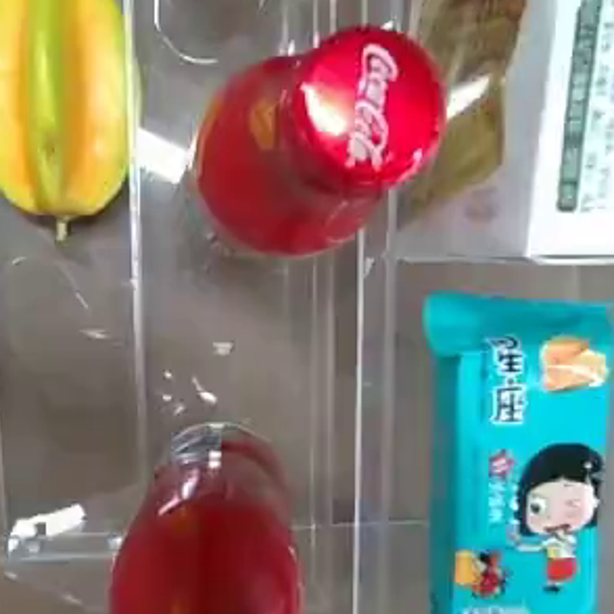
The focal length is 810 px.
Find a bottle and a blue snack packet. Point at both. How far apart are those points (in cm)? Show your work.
Bottle: pixel (310, 136), depth ≈ 14.1 cm
Blue snack packet: pixel (523, 368), depth ≈ 23.0 cm
Gap across the image ≈ 7.7 cm
Depth gap = 23.0 − 14.1 = 8.9 cm
Distance = √(gap across the image² + depth gap²) = √(7.7² + 8.9²) = 11.8 cm
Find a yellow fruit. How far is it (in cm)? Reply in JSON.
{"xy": [44, 55], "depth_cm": 31.5}
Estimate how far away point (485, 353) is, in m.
0.23
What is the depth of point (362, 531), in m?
0.43
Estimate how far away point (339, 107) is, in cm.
13.9
